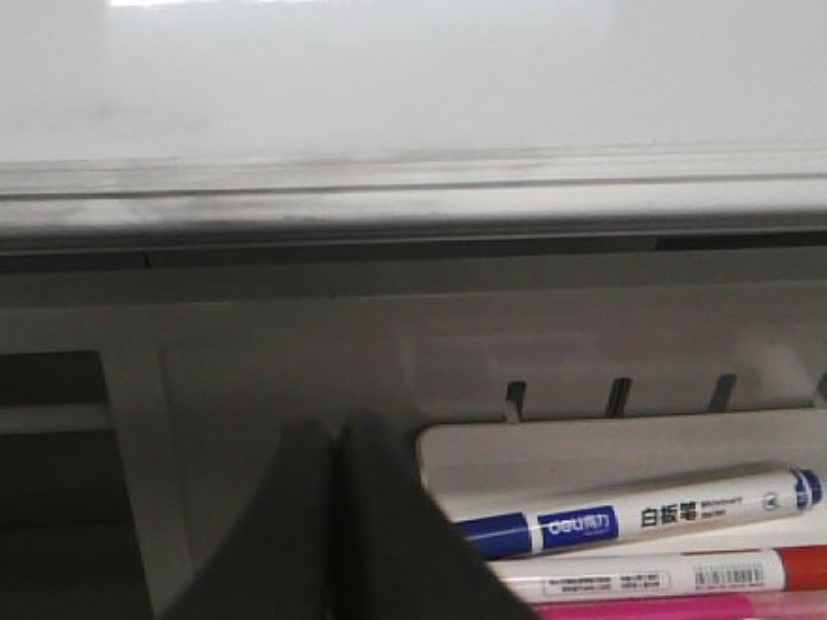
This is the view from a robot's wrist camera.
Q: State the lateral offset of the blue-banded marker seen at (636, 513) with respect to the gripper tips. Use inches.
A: right by 4.2
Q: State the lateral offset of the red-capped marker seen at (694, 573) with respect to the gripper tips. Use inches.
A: right by 4.8
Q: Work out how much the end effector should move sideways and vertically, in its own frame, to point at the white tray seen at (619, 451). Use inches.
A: right by 4.4 / down by 5.3
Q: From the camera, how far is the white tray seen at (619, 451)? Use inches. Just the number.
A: 14.2
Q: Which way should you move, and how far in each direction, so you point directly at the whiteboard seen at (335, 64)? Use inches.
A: left by 0.0 / up by 0.9
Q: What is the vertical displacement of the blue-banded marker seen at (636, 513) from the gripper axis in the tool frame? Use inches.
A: down by 5.4
